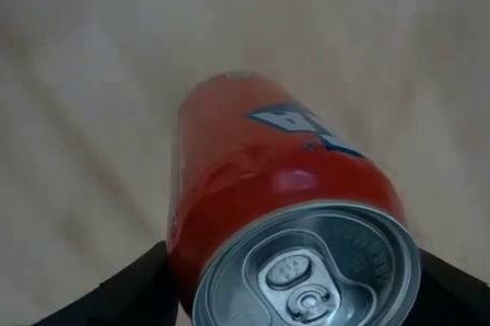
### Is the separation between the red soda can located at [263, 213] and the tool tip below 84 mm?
yes

